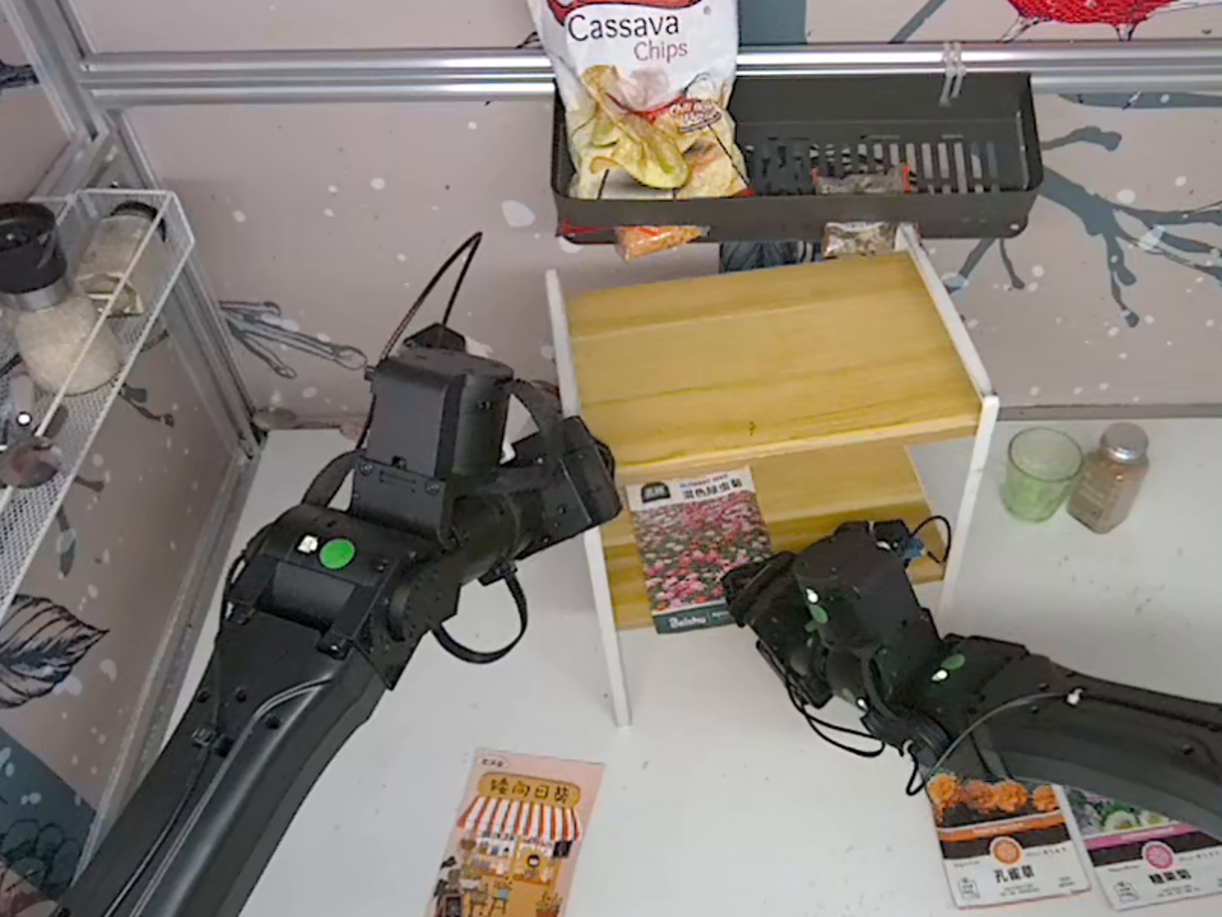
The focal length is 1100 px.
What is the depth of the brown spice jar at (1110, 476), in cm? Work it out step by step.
True size ≈ 11.4 cm
Endpoints: (1085, 526), (1136, 425)
Apparent size = √((1136 − 1085)² + (526 − 425)²) = 113 px
Depth = focal length × true size ÷ apparent size = 1100 × 11.4 ÷ 113 = 111.0 cm
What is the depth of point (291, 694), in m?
0.458
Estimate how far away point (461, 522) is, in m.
0.568
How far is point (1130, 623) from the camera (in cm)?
106.5
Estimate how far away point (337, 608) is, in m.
0.479
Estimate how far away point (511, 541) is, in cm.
61.7
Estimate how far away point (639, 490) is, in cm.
95.2
